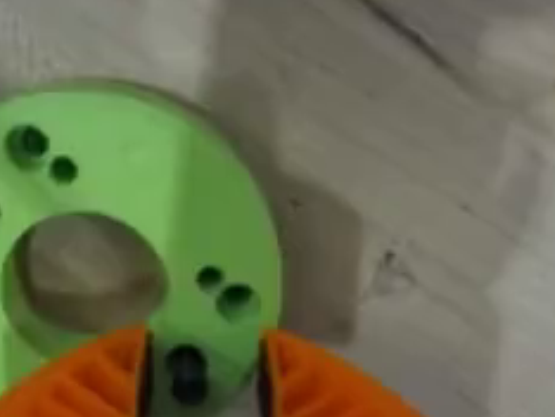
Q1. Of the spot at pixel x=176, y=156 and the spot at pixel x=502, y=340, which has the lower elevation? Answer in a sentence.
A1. It's the spot at pixel x=502, y=340.

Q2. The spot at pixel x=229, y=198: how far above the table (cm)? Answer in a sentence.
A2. It's 2.8 cm up.

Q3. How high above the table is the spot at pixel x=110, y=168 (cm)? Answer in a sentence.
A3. Its height is 3.0 cm.

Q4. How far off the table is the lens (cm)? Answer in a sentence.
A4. The camera is at 20.0 cm.

